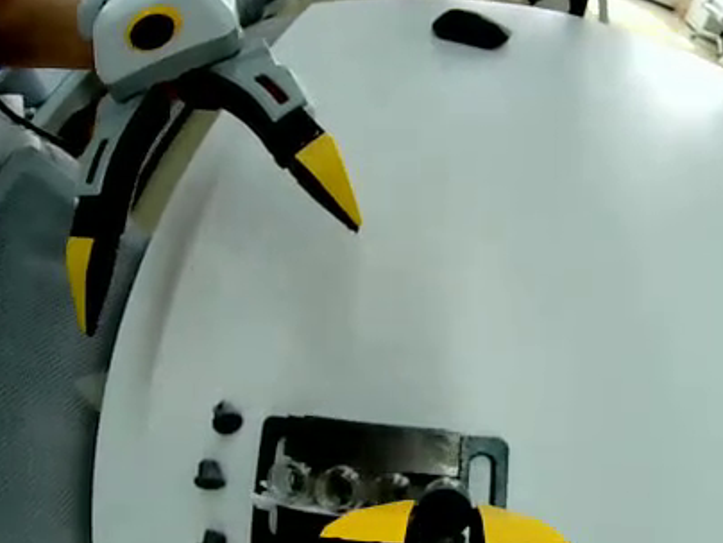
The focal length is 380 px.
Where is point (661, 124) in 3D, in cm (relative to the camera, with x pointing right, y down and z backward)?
(31.3, -18.0, -30.0)

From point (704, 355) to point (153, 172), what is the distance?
182.9 cm

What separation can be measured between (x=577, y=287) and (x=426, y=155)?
0.156 m

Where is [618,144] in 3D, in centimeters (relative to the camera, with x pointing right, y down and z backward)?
(23.2, -13.1, -28.5)

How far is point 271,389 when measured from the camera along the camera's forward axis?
21.5 centimetres

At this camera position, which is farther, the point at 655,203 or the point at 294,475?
the point at 655,203

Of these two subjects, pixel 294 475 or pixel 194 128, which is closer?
pixel 294 475

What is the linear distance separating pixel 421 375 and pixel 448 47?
0.385 meters

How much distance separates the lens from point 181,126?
1586mm

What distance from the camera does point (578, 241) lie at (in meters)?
0.236

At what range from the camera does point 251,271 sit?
0.853 feet

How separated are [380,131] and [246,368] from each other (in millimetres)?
219

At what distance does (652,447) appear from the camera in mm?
158

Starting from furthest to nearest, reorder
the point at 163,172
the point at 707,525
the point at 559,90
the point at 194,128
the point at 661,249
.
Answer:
the point at 194,128 > the point at 163,172 > the point at 559,90 > the point at 661,249 > the point at 707,525

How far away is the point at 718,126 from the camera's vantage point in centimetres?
30.2

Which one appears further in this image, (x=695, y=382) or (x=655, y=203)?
(x=655, y=203)

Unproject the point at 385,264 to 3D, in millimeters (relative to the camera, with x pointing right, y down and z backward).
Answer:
(16, -5, -246)

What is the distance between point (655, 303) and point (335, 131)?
29.3cm

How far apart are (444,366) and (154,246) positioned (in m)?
0.254

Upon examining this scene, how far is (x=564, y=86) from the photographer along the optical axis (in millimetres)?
337

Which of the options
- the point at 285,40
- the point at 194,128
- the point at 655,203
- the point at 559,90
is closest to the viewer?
the point at 655,203

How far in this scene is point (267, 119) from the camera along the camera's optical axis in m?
0.177

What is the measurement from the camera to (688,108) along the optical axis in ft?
1.046
